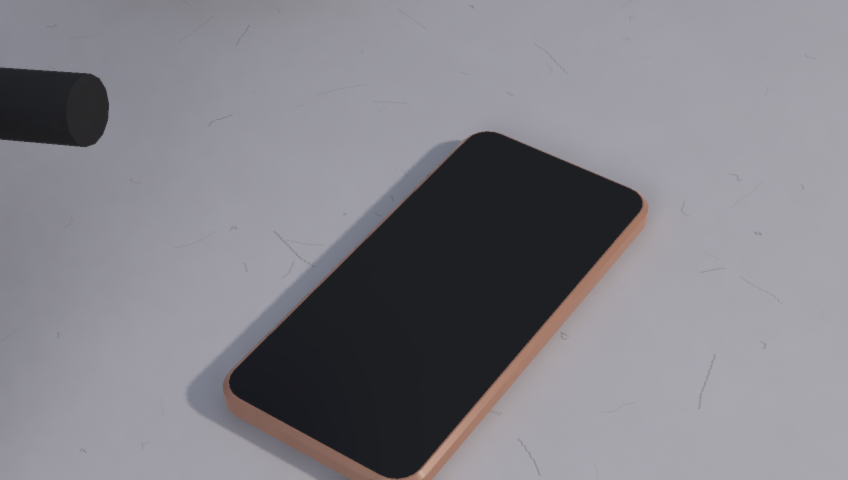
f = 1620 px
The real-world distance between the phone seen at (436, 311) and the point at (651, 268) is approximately 7.5 cm.
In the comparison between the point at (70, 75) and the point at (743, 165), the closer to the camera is the point at (70, 75).
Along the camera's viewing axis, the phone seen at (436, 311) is 50.1 cm out.
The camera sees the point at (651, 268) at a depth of 52.5 cm.
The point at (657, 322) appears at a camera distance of 50.7 cm.
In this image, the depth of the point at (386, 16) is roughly 62.5 cm.
